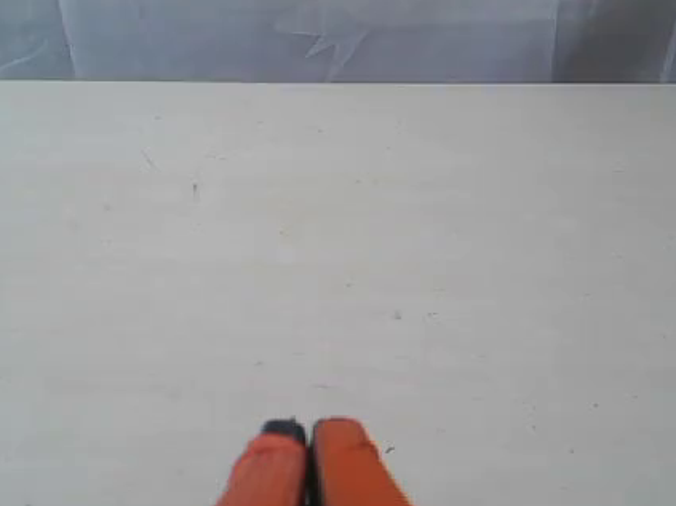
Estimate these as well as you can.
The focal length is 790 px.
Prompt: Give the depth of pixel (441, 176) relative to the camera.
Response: 54.2 centimeters.

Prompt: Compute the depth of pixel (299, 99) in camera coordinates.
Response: 64.7 centimeters.

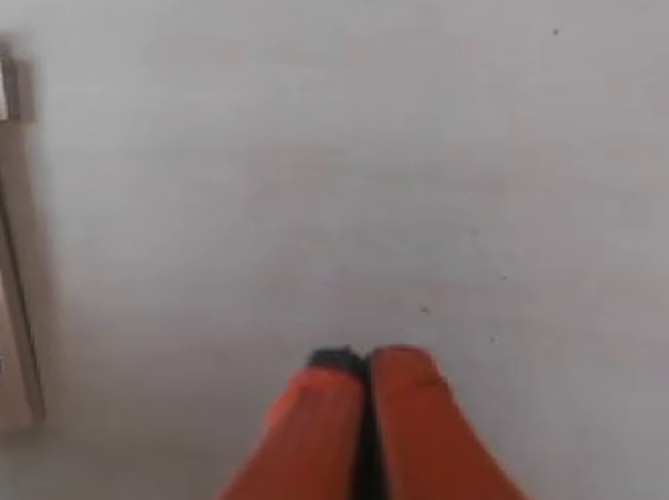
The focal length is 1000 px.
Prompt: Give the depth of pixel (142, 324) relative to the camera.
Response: 27.3 centimeters.

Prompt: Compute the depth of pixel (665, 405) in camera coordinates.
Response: 24.0 centimeters.

